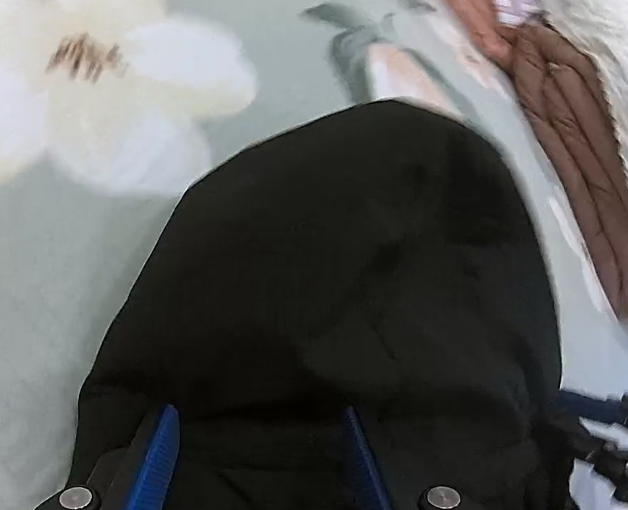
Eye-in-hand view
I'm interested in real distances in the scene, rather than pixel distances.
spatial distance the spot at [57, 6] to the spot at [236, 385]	0.22 m
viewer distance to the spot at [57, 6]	0.19 m
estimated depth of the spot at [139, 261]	0.15 m
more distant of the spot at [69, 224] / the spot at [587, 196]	the spot at [587, 196]
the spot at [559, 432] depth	0.22 m
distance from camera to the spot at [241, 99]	0.24 m
